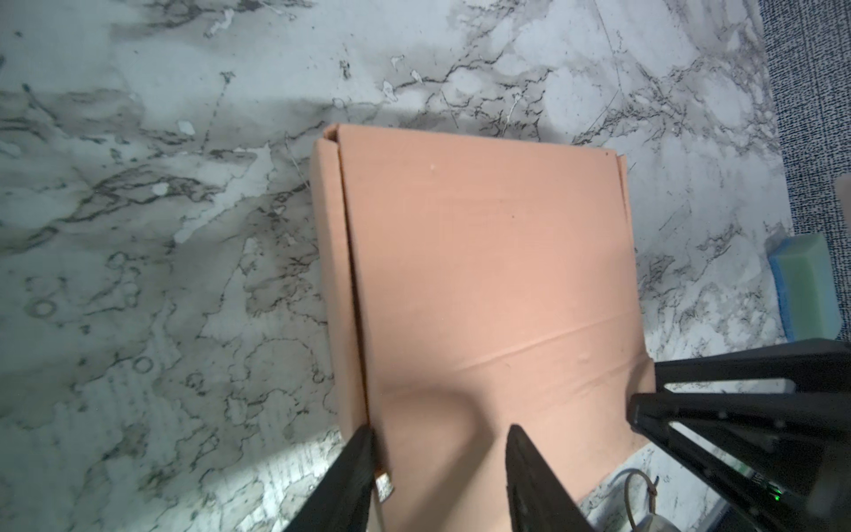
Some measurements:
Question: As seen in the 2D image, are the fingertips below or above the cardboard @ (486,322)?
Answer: Below.

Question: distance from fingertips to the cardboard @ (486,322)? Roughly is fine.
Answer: 0.04 metres.

